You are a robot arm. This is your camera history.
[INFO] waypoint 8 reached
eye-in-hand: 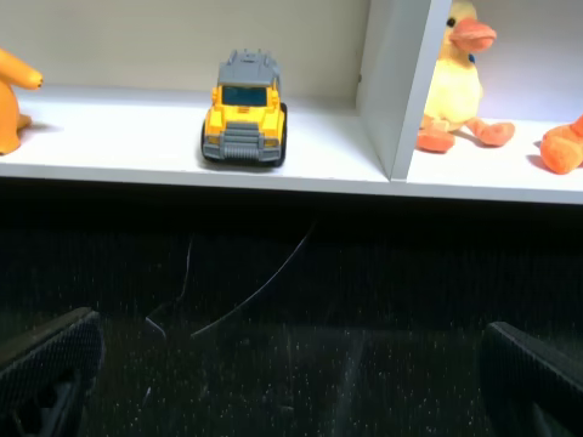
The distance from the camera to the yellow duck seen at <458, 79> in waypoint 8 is 34.6 cm.
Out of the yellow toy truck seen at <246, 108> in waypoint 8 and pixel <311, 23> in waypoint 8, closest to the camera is the yellow toy truck seen at <246, 108> in waypoint 8.
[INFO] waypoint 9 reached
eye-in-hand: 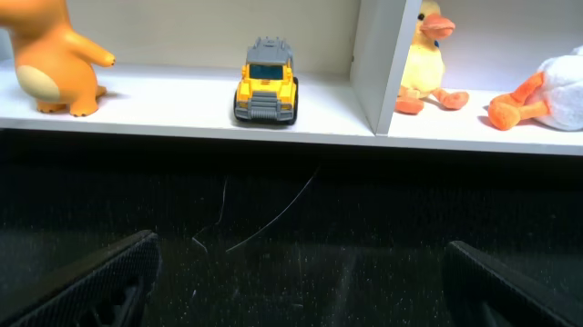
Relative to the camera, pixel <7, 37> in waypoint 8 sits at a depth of 41.0 cm.
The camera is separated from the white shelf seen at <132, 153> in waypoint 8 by 30.7 cm.
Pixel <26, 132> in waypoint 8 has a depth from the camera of 33.0 cm.
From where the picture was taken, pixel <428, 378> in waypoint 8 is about 26.4 cm away.
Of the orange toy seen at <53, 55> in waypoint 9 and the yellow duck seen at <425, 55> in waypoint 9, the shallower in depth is the orange toy.
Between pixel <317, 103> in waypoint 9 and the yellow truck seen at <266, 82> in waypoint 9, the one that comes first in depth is the yellow truck seen at <266, 82> in waypoint 9.
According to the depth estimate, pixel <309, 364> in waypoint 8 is 26.4 cm from the camera.
